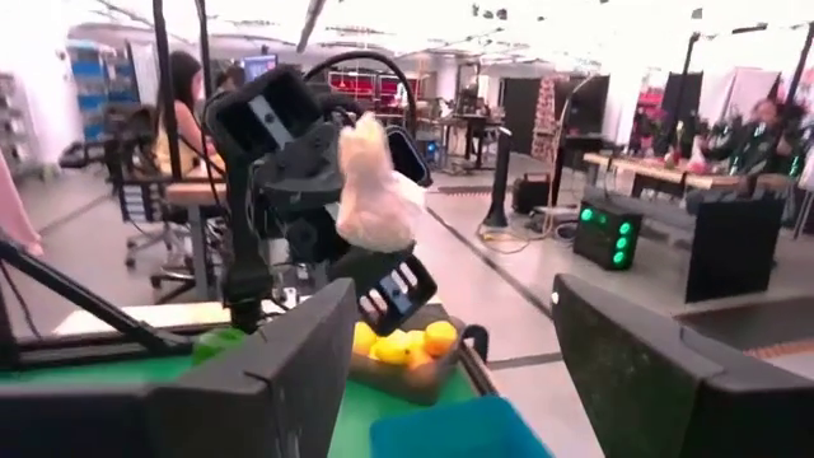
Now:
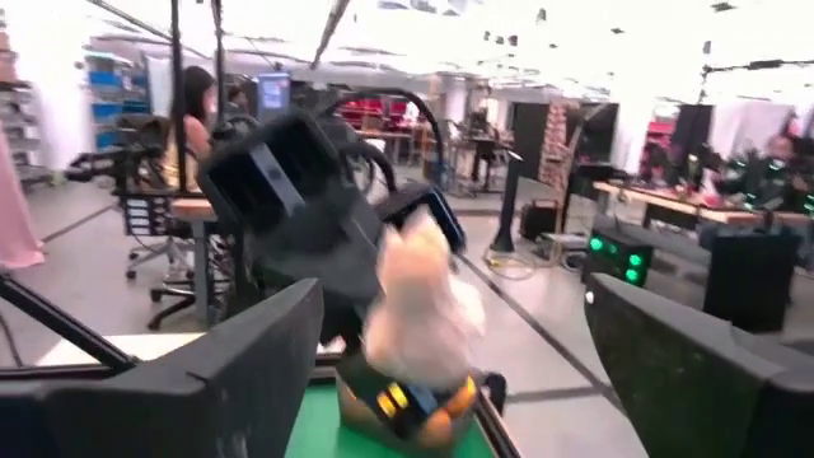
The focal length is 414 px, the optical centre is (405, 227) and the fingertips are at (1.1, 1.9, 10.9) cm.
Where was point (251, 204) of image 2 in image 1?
[250, 144]
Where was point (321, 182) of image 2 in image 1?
[308, 125]
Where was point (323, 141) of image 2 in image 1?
[309, 94]
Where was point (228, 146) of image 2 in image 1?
[229, 97]
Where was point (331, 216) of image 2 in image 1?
[316, 148]
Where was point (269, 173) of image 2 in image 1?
[264, 117]
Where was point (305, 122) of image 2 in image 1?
[293, 77]
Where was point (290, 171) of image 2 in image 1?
[283, 117]
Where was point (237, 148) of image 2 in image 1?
[237, 97]
